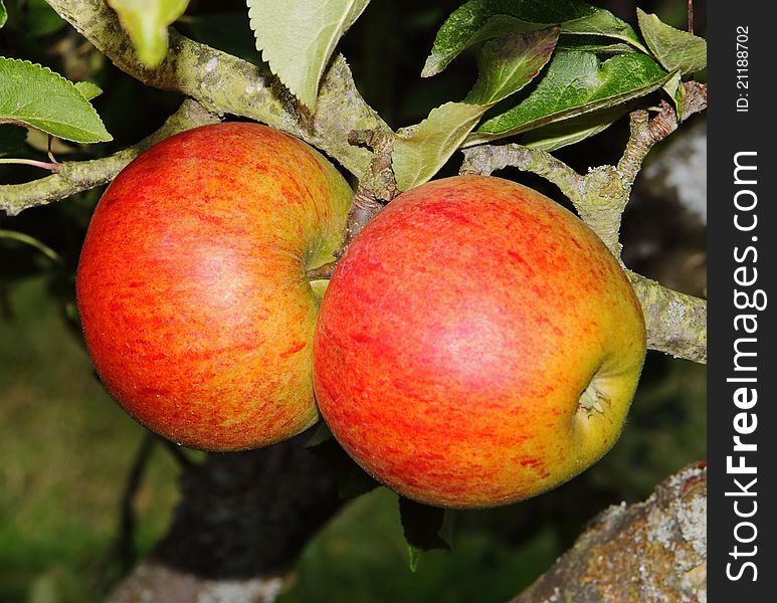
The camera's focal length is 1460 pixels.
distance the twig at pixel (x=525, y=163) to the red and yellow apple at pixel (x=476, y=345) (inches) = 2.5
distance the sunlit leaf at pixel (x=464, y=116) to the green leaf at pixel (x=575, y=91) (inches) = 1.3
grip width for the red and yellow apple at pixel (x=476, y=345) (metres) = 0.073
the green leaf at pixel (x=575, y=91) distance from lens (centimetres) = 35.8
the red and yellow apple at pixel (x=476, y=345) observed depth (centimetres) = 32.1
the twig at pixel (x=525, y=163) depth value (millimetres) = 365
